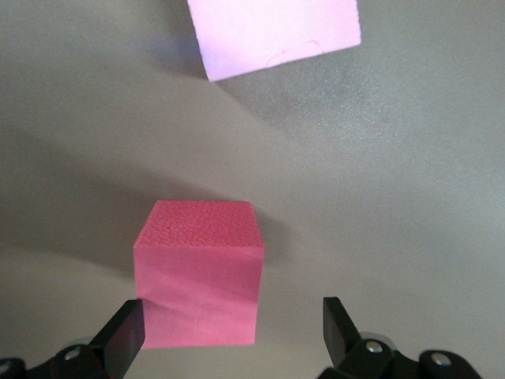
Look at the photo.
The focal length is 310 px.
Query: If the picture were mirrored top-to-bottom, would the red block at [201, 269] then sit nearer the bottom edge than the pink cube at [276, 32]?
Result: No
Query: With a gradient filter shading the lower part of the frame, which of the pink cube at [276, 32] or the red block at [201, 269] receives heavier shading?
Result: The red block
